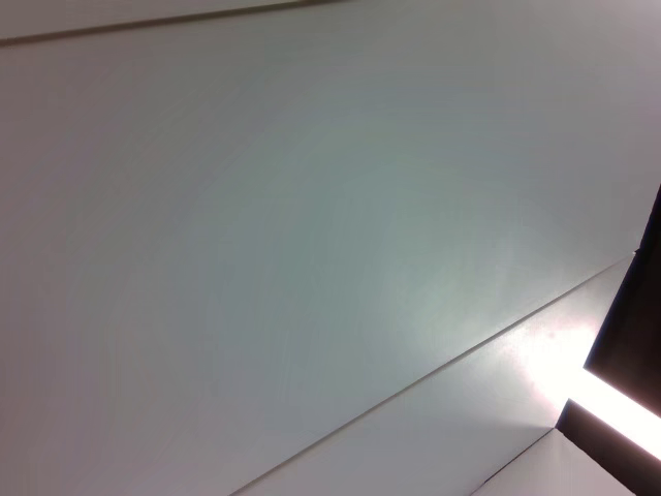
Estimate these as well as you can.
<question>Who's farther from the camera here, the spot at (335, 255) or the spot at (349, 61)?</question>
<answer>The spot at (335, 255), by depth.</answer>
<question>Which one's nearer, the spot at (286, 33) or the spot at (429, 63)?</question>
<answer>That's the spot at (286, 33).</answer>
<question>What depth would a depth sensor at the camera report for the spot at (146, 206)? In centimetres, please. A rough figure will do.</question>
<answer>Approximately 36 centimetres.</answer>
<question>Depth reading at the spot at (509, 329)? In centimetres, please. A rough figure will do.</question>
<answer>About 76 centimetres from the camera.</answer>
<question>Find the depth of the spot at (648, 348). In centimetres, please. A rough figure will do.</question>
<answer>249 centimetres or so.</answer>
